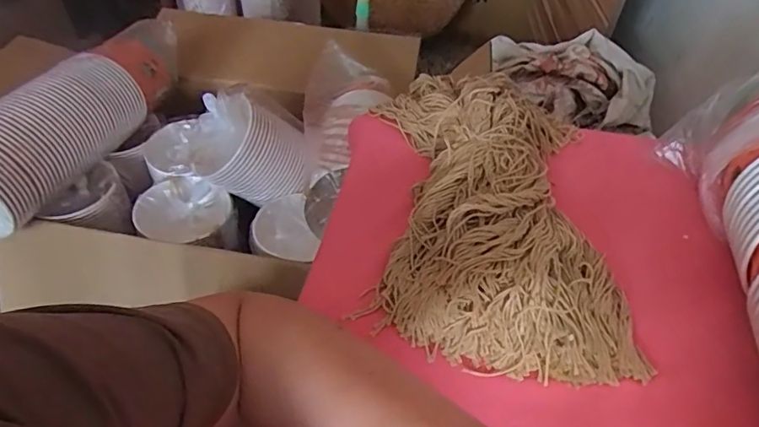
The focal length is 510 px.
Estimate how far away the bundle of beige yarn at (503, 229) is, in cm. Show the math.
Edges: (501, 73), (501, 374)
Actual span ≈ 28.6 cm
Span in pixels = 374 − 73 = 301 px
Distance from the camera = focal length × actual span ÷ span in pixels = 510 × 28.6 ÷ 301 = 48.5 cm
